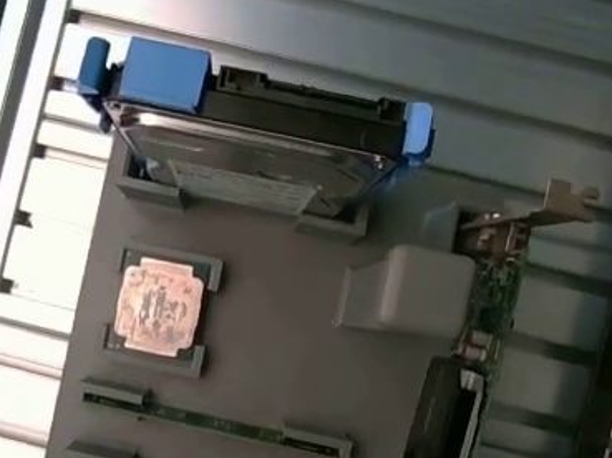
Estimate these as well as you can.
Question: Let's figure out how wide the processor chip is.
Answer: 4.3 cm

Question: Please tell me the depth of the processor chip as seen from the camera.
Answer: 34.6 cm

